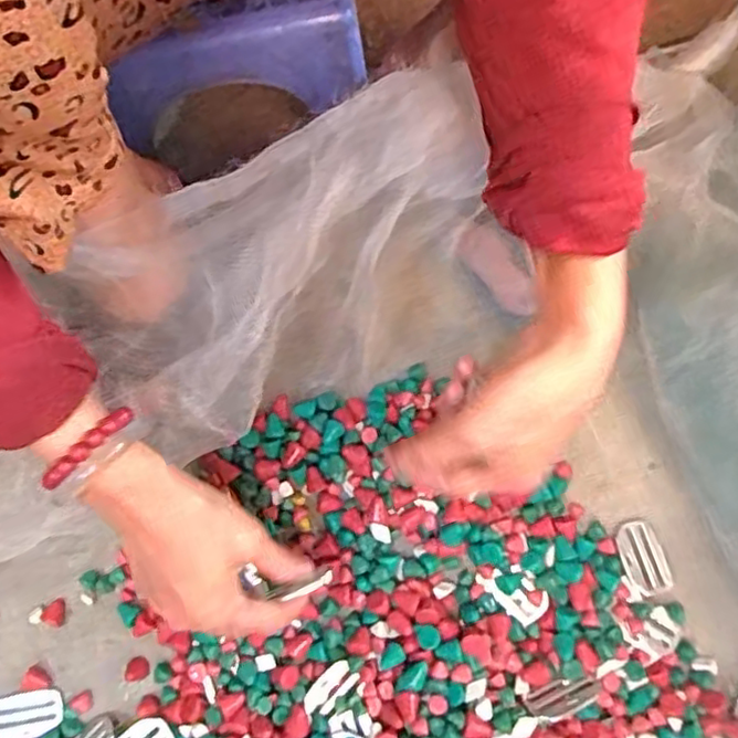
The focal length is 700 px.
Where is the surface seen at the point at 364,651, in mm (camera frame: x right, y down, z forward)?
(-4, 176, 436)

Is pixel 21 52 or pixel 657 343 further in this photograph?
pixel 657 343

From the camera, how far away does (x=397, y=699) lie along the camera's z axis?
1.387ft

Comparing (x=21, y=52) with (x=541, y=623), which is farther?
(x=541, y=623)

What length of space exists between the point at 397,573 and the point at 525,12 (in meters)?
0.324

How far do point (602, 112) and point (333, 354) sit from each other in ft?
0.718

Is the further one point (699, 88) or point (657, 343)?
point (699, 88)

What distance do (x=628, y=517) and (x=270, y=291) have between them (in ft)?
0.917

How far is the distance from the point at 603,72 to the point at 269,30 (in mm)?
292

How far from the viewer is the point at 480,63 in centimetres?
31.9

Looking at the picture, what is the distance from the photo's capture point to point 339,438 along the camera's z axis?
0.468m

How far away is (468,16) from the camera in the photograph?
312 millimetres

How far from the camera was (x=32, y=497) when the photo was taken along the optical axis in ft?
1.348

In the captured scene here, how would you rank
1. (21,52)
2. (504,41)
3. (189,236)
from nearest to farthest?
(21,52) → (504,41) → (189,236)

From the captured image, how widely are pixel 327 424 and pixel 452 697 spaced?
0.183 meters

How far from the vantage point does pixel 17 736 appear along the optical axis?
1.416ft

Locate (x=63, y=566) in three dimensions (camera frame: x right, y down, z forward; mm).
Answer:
(-200, 129, 450)

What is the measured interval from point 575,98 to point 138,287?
0.906 ft

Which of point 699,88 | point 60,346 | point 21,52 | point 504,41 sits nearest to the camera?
point 21,52

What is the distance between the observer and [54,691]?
0.440 metres

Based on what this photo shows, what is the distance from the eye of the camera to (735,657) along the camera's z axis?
0.454 meters

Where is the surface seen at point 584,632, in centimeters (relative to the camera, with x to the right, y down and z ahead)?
(13.3, 16.4, 44.1)

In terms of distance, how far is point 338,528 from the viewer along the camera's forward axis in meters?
0.461
